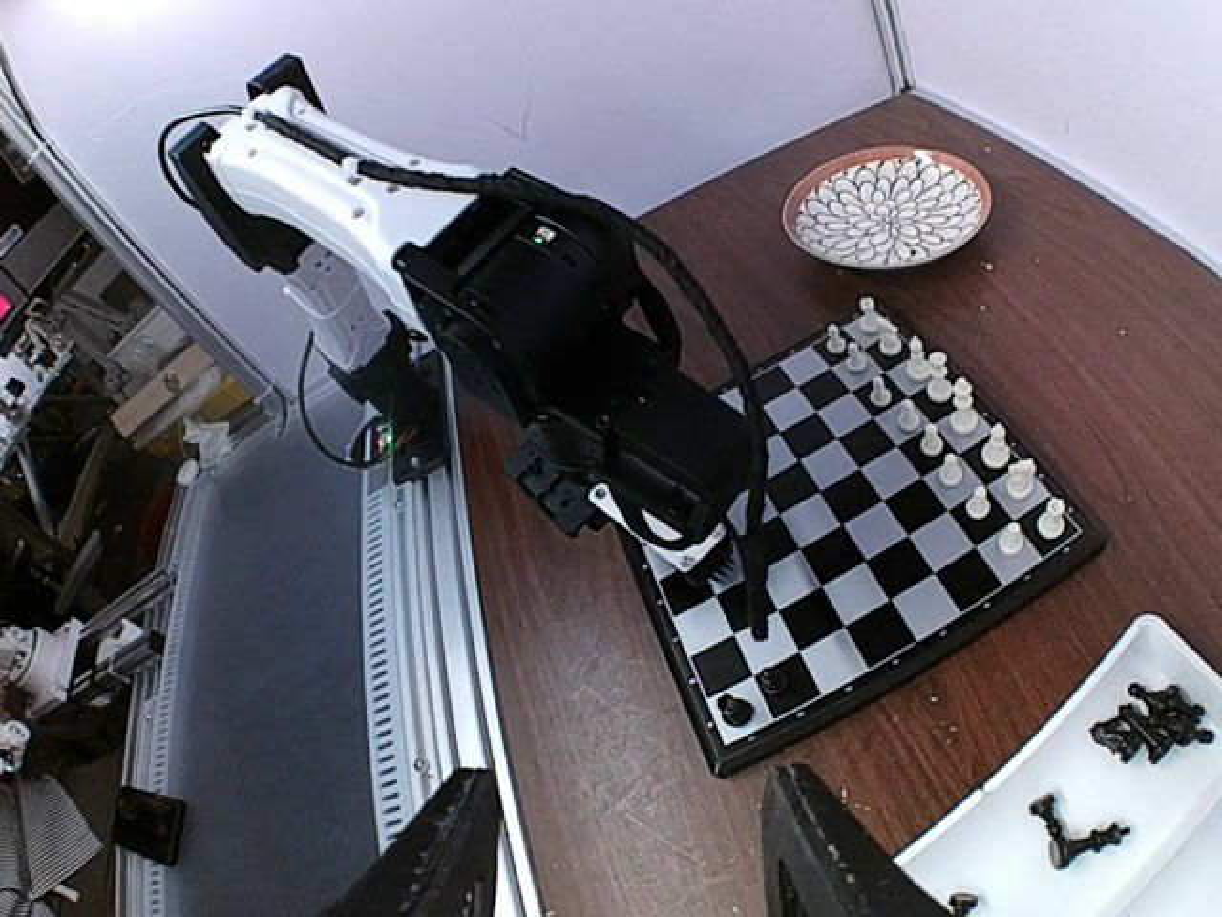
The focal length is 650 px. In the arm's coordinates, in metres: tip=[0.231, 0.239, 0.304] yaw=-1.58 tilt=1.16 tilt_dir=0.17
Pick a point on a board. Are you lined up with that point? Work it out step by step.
Board: at (888, 577)
Going straight down, the gripper lands at: (828, 869)
Error right in the image ~ 0.062 m
Error up in the image ~ 0.166 m
Image right, in the arm's axes = (cos(yaw), sin(yaw)) = (cos(-1.58), sin(-1.58)) = (-0.009, -1.000)
Image up, in the arm's axes = (-sin(yaw), cos(yaw)) = (1.000, -0.009)
Move = error right * image right + error up * image up = 0.062 * (-0.009, -1.000) + 0.166 * (1.000, -0.009) = (0.165, -0.063) m
New position = tip + move = (0.231, 0.239) + (0.165, -0.063) = (0.396, 0.176) m
Distance to move = sqrt(0.165**2 + (-0.063)**2) = 0.177 m
Lined up (within 0.02 m)? 0.177 >= 0.02, so no
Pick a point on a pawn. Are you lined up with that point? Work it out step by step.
Pawn: at (930, 444)
Going straight down, the gripper lands at: (828, 869)
Error right in the image ~ 0.115 m
Error up in the image ~ 0.249 m
Image right, in the arm's axes = (cos(yaw), sin(yaw)) = (cos(-1.58), sin(-1.58)) = (-0.009, -1.000)
Image up, in the arm's axes = (-sin(yaw), cos(yaw)) = (1.000, -0.009)
Move = error right * image right + error up * image up = 0.115 * (-0.009, -1.000) + 0.249 * (1.000, -0.009) = (0.248, -0.117) m
New position = tip + move = (0.231, 0.239) + (0.248, -0.117) = (0.479, 0.122) m
Distance to move = sqrt(0.248**2 + (-0.117)**2) = 0.274 m
Lined up (within 0.02 m)? 0.274 >= 0.02, so no
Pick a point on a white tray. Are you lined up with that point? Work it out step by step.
White tray: at (986, 851)
Going straight down, the gripper lands at: (828, 869)
Error right in the image ~ 0.088 m
Error up in the image ~ -0.007 m, after correcting for the viewing angle (in raw pixels, the point is above the landing spot)
Image right, in the arm's axes = (cos(yaw), sin(yaw)) = (cos(-1.58), sin(-1.58)) = (-0.009, -1.000)
Image up, in the arm's axes = (-sin(yaw), cos(yaw)) = (1.000, -0.009)
Move = error right * image right + error up * image up = 0.088 * (-0.009, -1.000) + (-0.007) * (1.000, -0.009) = (-0.008, -0.088) m
New position = tip + move = (0.231, 0.239) + (-0.008, -0.088) = (0.223, 0.151) m
Distance to move = sqrt((-0.008)**2 + (-0.088)**2) = 0.088 m
Lined up (within 0.02 m)? 0.088 >= 0.02, so no
